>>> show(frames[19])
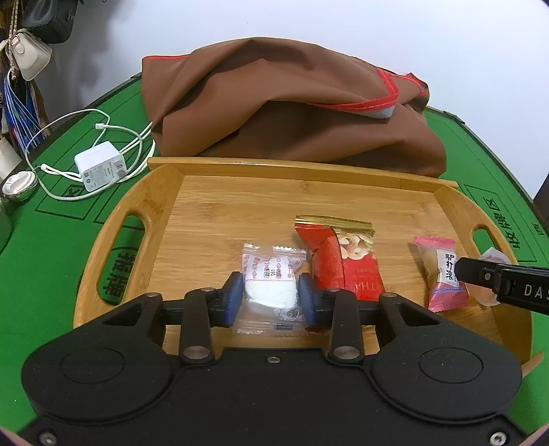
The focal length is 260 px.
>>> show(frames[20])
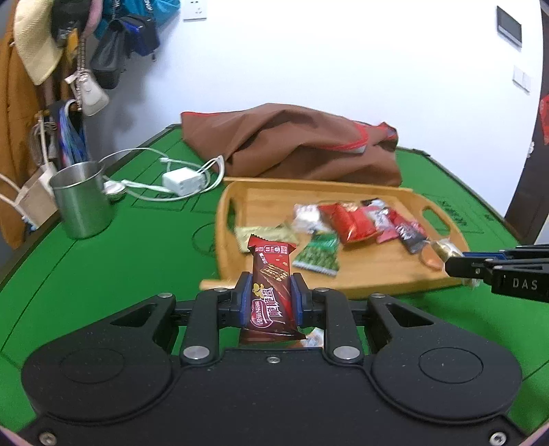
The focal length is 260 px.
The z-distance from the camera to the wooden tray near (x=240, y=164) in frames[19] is 25cm.
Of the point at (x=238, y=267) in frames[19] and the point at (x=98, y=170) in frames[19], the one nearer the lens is the point at (x=238, y=267) in frames[19].
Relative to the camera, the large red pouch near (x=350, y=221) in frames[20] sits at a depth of 33cm.
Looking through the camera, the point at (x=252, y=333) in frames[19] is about 15cm away.
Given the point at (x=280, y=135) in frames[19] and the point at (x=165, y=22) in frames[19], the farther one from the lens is the point at (x=165, y=22) in frames[19].
